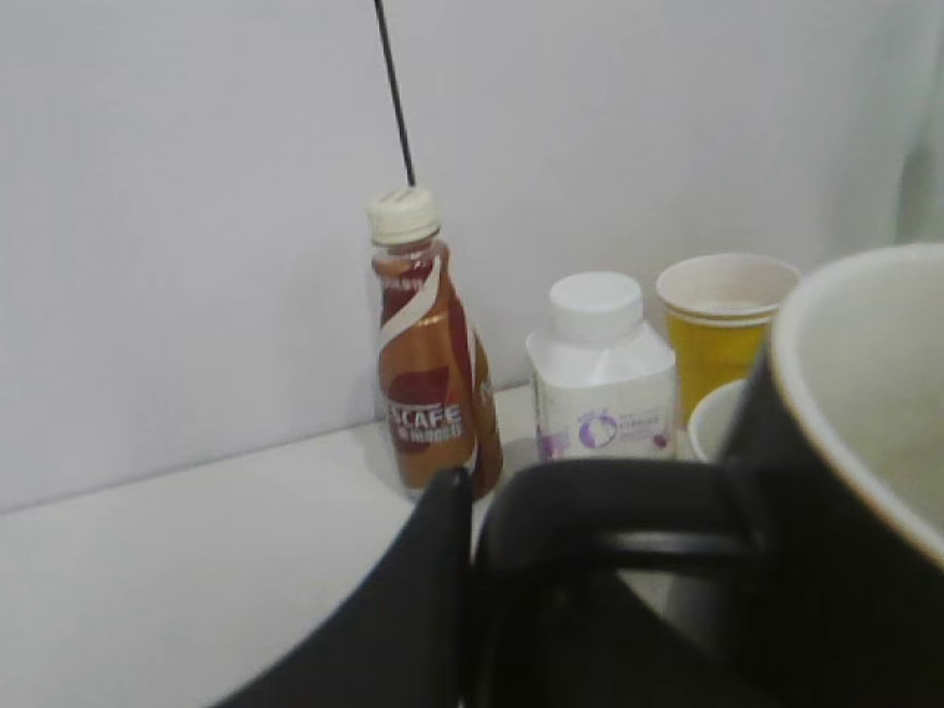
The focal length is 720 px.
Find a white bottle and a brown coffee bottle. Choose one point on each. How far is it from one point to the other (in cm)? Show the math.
White bottle: pixel (604, 376), depth ~ 29.4 cm
Brown coffee bottle: pixel (425, 362), depth ~ 34.5 cm
Difference across the image ~ 7.6 cm
Depth difference = 34.5 - 29.4 = 5.1 cm
Straight-line distance = sqrt(difference across the image**2 + depth difference**2) = sqrt(7.6**2 + 5.1**2) = 9.2 cm
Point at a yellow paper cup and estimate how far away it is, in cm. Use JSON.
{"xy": [723, 316], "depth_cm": 35.4}
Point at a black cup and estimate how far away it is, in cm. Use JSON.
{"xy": [863, 488], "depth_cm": 6.6}
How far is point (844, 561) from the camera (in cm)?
6.8
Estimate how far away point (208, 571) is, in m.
0.358
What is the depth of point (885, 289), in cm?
10.6
